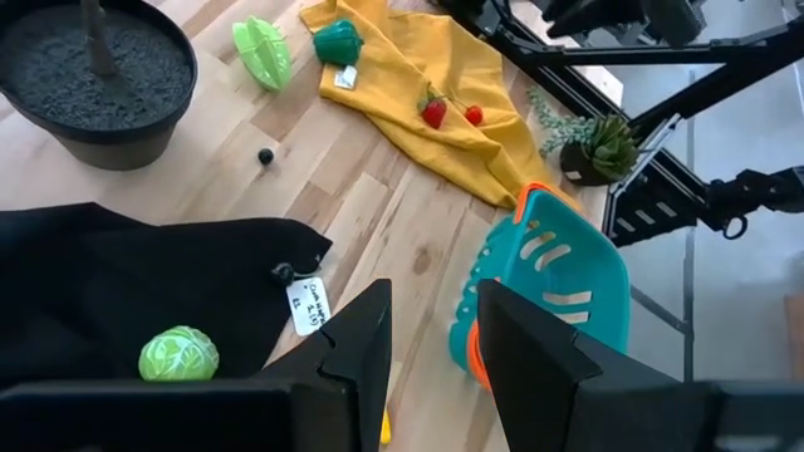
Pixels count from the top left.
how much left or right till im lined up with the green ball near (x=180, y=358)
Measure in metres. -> 0.169 metres to the left
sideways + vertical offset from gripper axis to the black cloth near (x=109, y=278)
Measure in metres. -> 0.236 metres to the left, 0.085 metres down
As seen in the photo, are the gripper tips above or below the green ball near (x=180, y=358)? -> Above
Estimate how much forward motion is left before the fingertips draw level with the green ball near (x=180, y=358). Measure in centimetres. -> Roughly 14.0 centimetres
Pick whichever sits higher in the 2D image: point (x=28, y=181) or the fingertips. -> Point (x=28, y=181)
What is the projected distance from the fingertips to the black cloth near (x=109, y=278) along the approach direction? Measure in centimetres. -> Roughly 17.9 centimetres
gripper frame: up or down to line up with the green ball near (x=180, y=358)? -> Down
